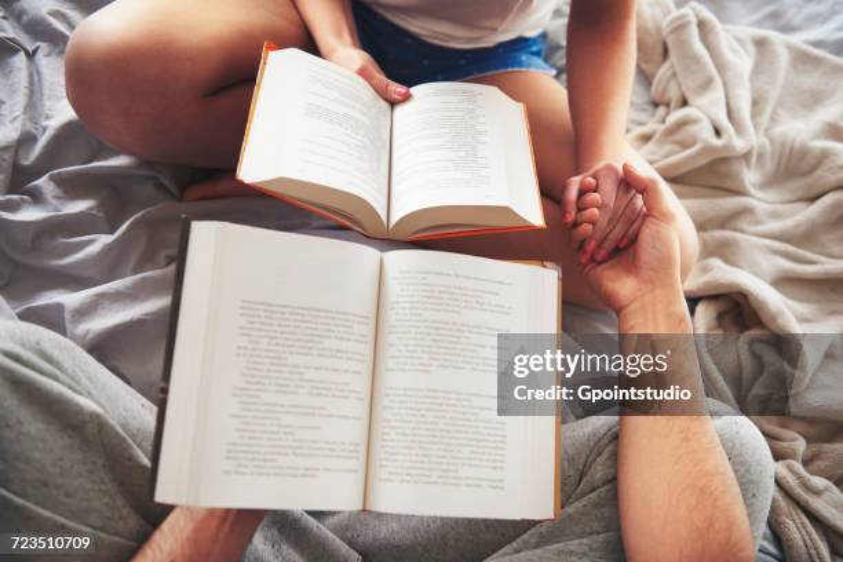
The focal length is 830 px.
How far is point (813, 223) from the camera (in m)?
0.933
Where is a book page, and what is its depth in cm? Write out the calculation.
Pixel: (283, 372)
Edge pixels: (269, 507), (294, 234)
Size in the image = sqrt((294 - 269)**2 + (507 - 234)**2) = 274 px
Actual size ~ 20.2 cm
Depth = focal length * actual size / size in the image = 830 * 20.2 / 274 = 61.2 cm
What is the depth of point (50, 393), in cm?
63.0
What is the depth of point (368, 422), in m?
0.629
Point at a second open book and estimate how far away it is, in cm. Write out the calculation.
Pixel: (350, 379)
Edge pixels: (171, 357), (557, 420)
Size in the image = sqrt((557 - 171)**2 + (420 - 357)**2) = 391 px
Actual size ~ 29.4 cm
Depth = focal length * actual size / size in the image = 830 * 29.4 / 391 = 62.4 cm
